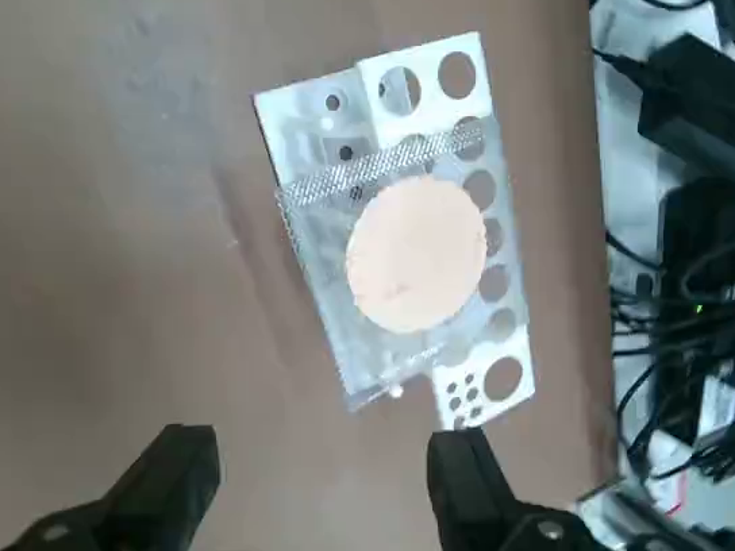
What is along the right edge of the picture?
It is a tangle of black cables with some black boxes that look like power adapters.
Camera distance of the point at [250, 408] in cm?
36.7 cm
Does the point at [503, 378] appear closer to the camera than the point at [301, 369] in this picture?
yes
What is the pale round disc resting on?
The pale disc is on top of the metal pieces with holes in them.
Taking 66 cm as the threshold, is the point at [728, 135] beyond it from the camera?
no
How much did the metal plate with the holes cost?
The photo can't show that.
